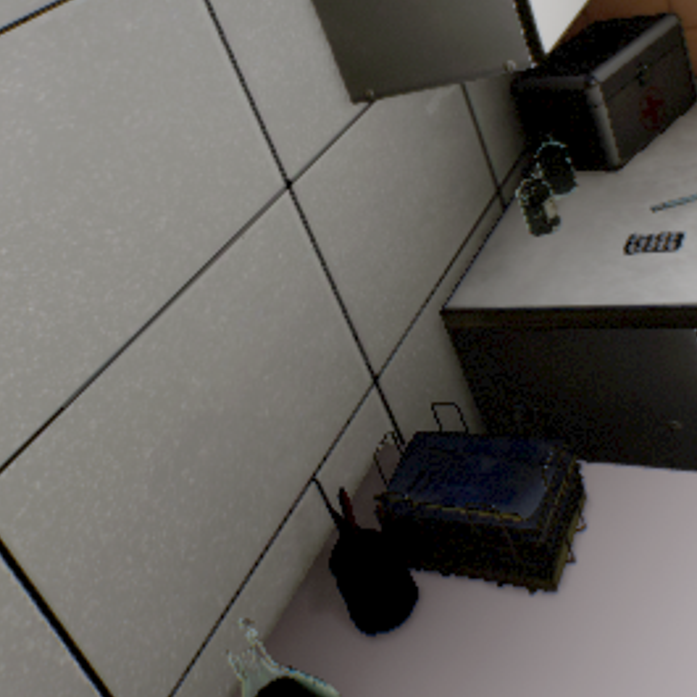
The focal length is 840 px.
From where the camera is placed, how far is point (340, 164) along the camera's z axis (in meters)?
1.74

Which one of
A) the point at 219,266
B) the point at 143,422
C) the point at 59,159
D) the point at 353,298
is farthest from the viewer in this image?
the point at 353,298

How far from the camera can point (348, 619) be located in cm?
153

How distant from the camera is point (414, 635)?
1459 millimetres

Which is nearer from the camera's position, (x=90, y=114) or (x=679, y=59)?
(x=90, y=114)

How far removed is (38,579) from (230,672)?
45cm

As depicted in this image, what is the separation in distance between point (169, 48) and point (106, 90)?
165 mm

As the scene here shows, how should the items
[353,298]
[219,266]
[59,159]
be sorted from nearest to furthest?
[59,159] < [219,266] < [353,298]

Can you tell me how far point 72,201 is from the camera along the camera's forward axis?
46.9 inches

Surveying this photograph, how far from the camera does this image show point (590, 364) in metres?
1.92

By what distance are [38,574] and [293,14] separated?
1106 millimetres

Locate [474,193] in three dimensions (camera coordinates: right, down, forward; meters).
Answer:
(0.33, -0.43, 2.25)

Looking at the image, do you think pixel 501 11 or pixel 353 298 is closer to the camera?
pixel 501 11

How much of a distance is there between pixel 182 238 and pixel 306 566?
68cm

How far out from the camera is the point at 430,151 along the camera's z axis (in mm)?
2053

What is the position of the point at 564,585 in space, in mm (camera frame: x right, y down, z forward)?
(335, 359, 1433)

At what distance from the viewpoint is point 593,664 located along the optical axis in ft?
4.31

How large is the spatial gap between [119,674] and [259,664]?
29 cm

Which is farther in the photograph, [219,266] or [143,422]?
[219,266]

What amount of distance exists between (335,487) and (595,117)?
3.90 feet

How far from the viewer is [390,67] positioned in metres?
1.64

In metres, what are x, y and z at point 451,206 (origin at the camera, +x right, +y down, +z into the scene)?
(0.26, -0.38, 2.14)

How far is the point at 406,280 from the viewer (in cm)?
196
